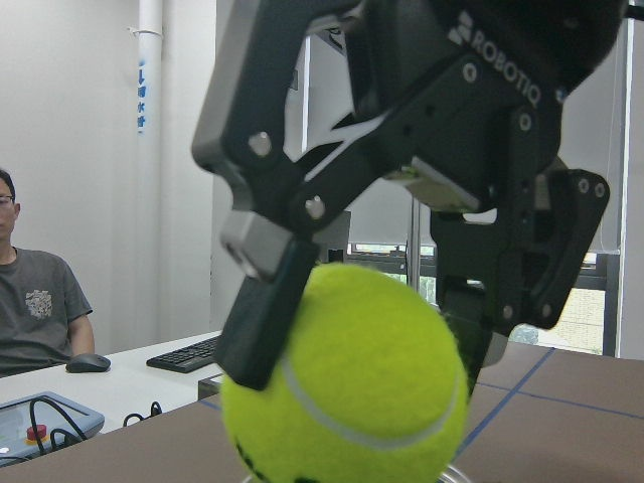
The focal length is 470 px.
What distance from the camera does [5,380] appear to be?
1126 mm

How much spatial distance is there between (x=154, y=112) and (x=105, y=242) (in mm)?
775

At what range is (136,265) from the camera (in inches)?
100.31

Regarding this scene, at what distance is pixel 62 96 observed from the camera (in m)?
2.412

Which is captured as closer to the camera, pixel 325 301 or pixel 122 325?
pixel 325 301

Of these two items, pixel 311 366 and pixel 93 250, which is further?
pixel 93 250

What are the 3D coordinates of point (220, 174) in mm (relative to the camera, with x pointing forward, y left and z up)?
(116, 25, 17)

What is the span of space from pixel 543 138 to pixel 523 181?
16 millimetres

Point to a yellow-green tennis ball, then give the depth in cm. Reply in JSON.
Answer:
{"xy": [342, 387], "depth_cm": 12.1}

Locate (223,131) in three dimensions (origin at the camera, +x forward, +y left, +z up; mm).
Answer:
(106, 22, 25)

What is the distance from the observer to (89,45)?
250.8cm

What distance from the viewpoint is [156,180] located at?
2.549m

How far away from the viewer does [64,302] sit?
5.373ft

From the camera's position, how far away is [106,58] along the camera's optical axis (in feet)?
8.482

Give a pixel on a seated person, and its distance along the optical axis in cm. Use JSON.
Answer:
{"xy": [35, 301], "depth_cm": 155.7}

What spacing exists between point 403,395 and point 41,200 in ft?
8.741

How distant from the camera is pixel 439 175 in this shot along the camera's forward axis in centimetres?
13.5

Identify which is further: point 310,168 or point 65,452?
point 65,452

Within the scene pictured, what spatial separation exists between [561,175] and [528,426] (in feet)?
2.158
